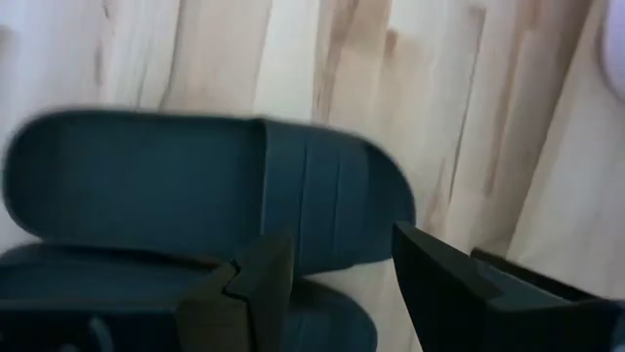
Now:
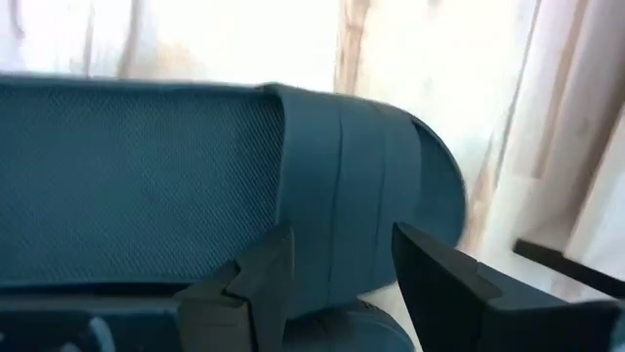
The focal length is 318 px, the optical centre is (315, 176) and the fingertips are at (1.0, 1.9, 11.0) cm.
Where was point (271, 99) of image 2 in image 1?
[260, 127]
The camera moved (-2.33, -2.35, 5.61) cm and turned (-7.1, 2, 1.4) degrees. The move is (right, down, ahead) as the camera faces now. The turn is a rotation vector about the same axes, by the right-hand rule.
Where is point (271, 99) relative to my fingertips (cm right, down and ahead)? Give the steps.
Same point in image 1: (260, 127)
Lens distortion: small
Corrected for the turn = (260, 127) rotated by (7.1, -2, -1.4) degrees = (245, 87)
Shift in x = 245 - 271 = -26 px
Pixels from centre = 245 - 315 = -70 px
Depth = (focal length · move right - pixels from centre · move ahead) / shift = (318 · (-2.33) - (-70) · 5.61) / (-26) = (-740.94 - (-392.7)) / (-26) = -348.24 / (-26) = 13.4 cm
Right of the camera = (x - centre x) · depth / focal length = (271 - 315) · 13.4 / 318 = -1.9 cm
Down from the camera = (y - centre y) · depth / focal length = (99 - 176) · 13.4 / 318 = -3.2 cm
From the fingertips = (right, down, depth) - fingertips = (-1.9, -3.2, 13.4) - (1.0, 1.9, 11.0) = (-2.9, -5.1, 2.4) cm
Between the fingers? no
